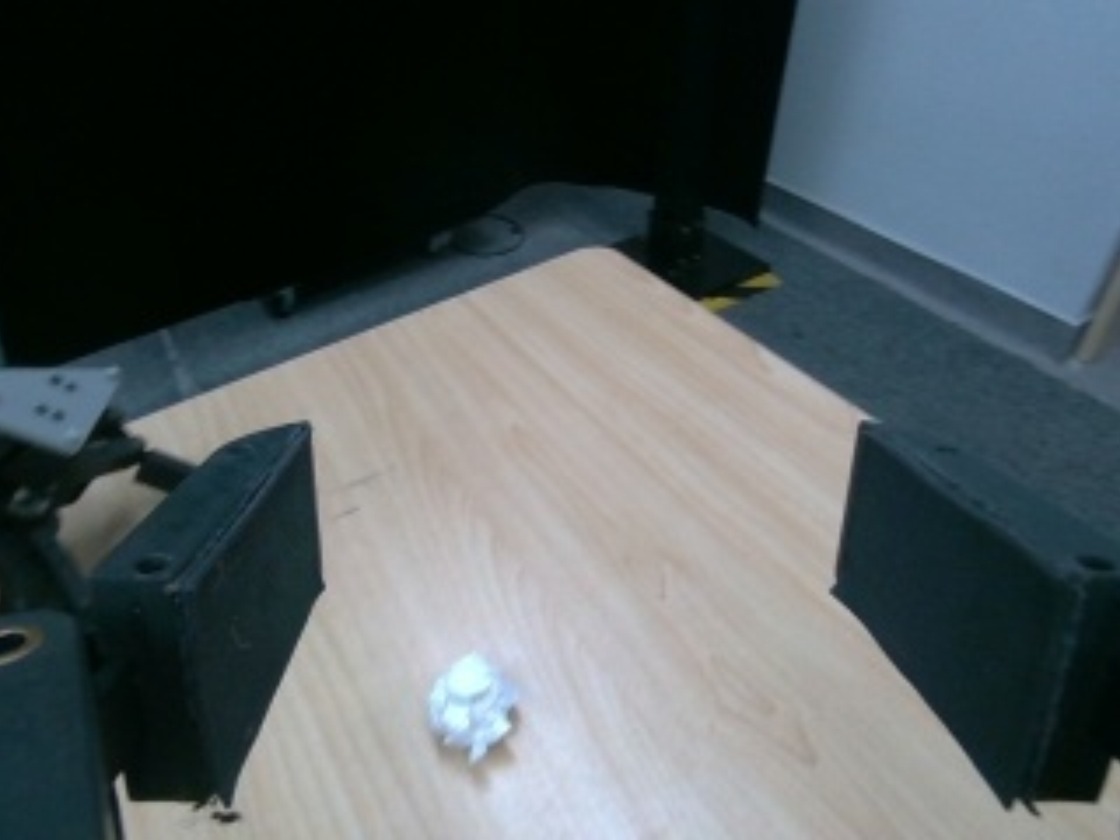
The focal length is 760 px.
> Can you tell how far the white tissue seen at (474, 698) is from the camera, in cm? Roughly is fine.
Estimated at 32 cm.
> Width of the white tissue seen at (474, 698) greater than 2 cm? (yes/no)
yes
